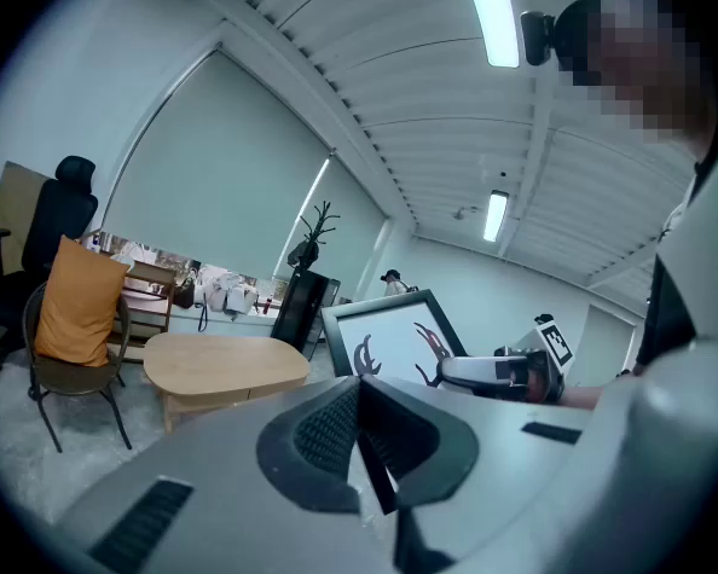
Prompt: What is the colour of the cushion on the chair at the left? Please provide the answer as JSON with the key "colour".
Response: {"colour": "orange"}

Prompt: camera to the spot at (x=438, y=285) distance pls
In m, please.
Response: 3.59 m

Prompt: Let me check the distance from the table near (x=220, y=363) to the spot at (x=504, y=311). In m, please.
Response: 4.09 m

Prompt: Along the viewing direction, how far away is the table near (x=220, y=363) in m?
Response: 0.78 m

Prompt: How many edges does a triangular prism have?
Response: Nine edges

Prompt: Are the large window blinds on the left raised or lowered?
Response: The large window blinds are lowered.

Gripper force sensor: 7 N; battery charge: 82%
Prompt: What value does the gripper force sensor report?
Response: The gripper force sensor reports 7 N.

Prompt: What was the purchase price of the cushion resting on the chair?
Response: The purchase price of the cushion cannot be determined from the photo.

